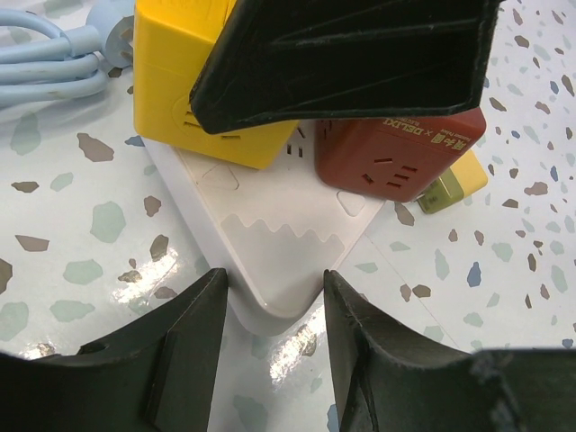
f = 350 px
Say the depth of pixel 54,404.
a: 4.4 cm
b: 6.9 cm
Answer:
a
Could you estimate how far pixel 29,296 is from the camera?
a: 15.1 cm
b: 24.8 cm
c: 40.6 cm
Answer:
a
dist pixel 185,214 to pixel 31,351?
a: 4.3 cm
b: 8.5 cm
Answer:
b
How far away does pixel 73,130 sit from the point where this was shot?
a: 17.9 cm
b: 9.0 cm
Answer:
a
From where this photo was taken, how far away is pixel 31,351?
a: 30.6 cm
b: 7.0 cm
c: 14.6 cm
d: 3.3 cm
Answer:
c
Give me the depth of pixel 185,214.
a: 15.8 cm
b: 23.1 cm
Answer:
a
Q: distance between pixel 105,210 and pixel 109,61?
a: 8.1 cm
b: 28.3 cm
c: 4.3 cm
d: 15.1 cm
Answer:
a
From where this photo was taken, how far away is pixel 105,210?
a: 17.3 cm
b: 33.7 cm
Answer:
a
